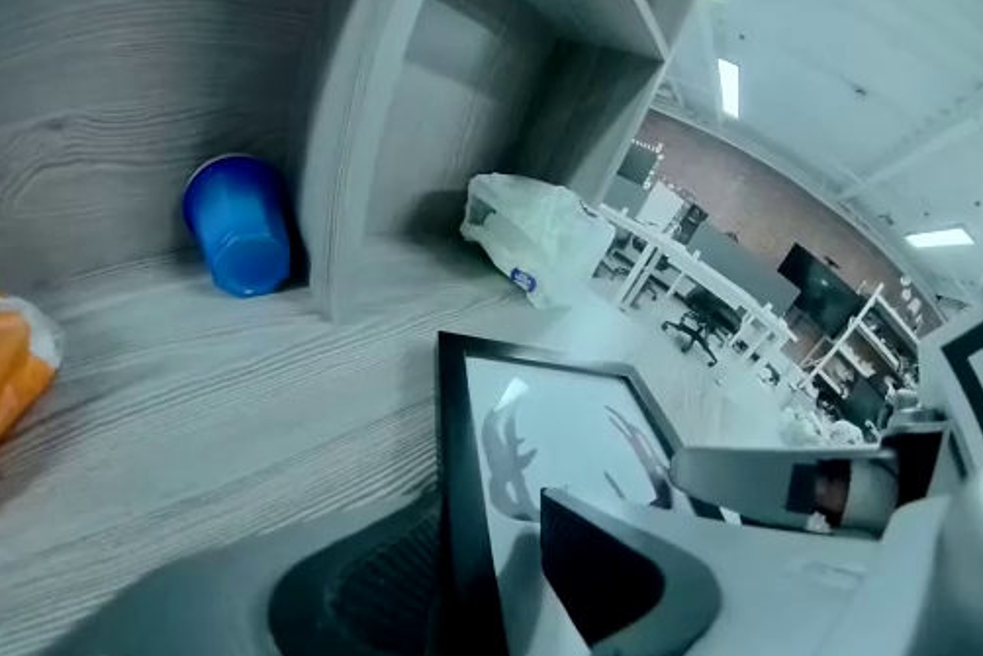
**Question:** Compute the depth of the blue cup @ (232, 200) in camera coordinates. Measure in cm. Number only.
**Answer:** 12.7

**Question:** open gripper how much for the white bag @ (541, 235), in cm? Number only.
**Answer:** 9.2

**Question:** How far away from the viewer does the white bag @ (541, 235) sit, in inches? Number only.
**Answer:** 9.6

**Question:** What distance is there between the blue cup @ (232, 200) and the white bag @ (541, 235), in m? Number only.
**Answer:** 0.225

